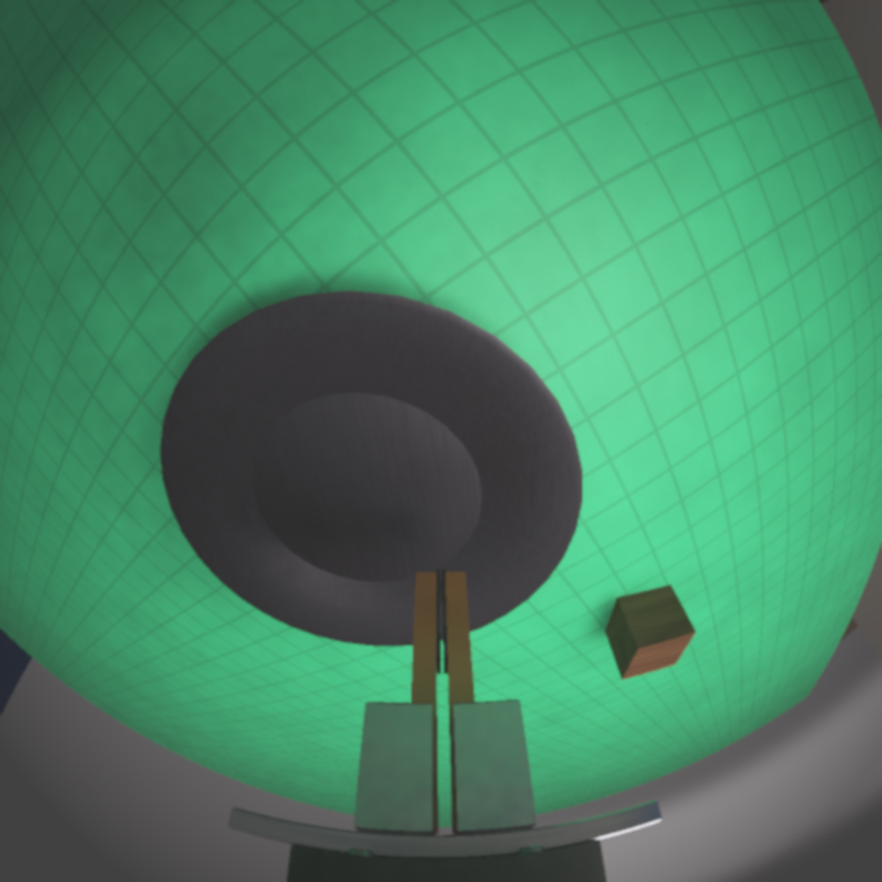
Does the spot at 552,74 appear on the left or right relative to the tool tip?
Should be right.
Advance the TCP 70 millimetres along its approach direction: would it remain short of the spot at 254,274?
no
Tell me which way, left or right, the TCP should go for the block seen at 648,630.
Should be right.
